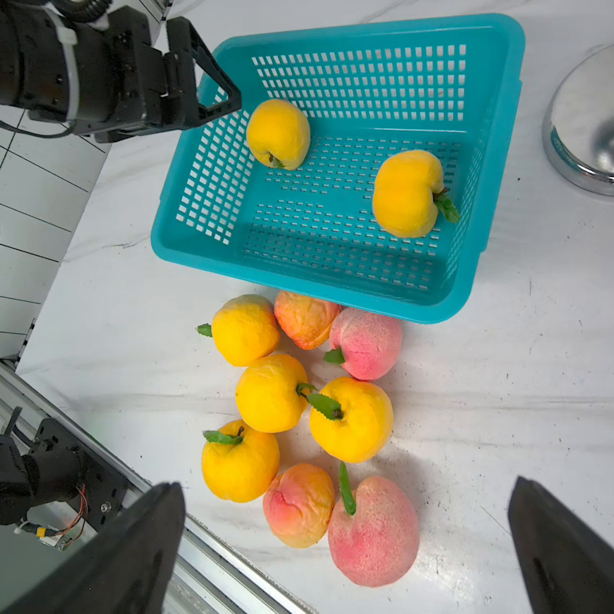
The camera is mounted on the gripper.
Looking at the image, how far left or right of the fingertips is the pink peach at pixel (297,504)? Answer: The side offset from the fingertips to the pink peach at pixel (297,504) works out to 4.5 centimeters to the left.
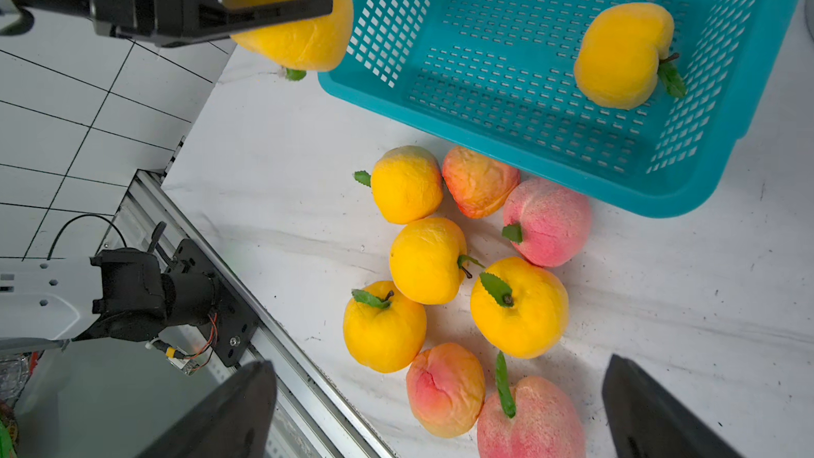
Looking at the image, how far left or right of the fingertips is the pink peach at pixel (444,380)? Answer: The side offset from the fingertips to the pink peach at pixel (444,380) works out to 0.4 centimeters to the right.
